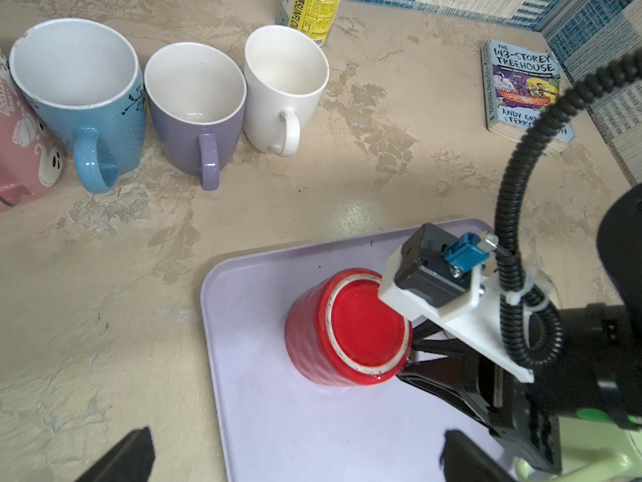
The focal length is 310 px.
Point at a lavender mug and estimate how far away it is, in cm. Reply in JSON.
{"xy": [196, 88], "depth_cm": 32.5}
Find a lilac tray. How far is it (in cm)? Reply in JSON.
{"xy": [332, 454], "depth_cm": 27.4}
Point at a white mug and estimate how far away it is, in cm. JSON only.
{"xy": [285, 63], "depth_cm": 33.2}
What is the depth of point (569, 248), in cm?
45.9
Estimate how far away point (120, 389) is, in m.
0.251
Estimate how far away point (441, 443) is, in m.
0.303
